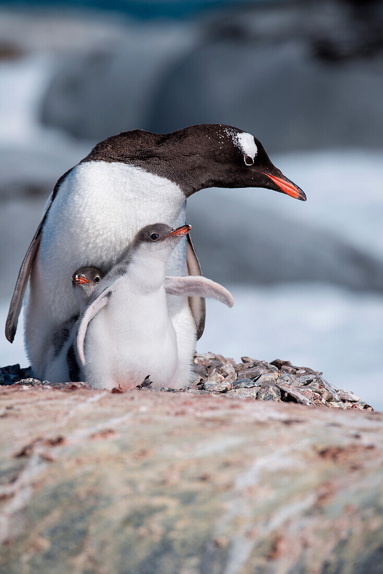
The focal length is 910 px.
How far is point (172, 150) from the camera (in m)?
1.46
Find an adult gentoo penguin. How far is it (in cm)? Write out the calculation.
Pixel: (122, 211)
Edge pixels: (5, 331), (246, 133)
Span in the image = sqrt((246 - 5)**2 + (331 - 133)**2) = 312 px
True span ~ 50.5 cm
Distance = focal length * true span / span in the image = 910 * 50.5 / 312 = 147.3 cm
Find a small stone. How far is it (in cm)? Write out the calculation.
Pixel: (292, 392)
Edge pixels: (276, 380), (312, 405)
Span in the image = sqrt((312 - 276)**2 + (405 - 380)**2) = 44 px
True span ~ 6.9 cm
Distance = focal length * true span / span in the image = 910 * 6.9 / 44 = 142.7 cm
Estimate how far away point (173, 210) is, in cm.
146.6
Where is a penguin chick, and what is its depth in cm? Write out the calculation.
Pixel: (139, 316)
Edge pixels: (111, 387), (181, 225)
Span in the image = sqrt((181 - 111)**2 + (387 - 225)**2) = 176 px
True span ~ 27.2 cm
Distance = focal length * true span / span in the image = 910 * 27.2 / 176 = 140.6 cm
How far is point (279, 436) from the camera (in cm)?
100.8
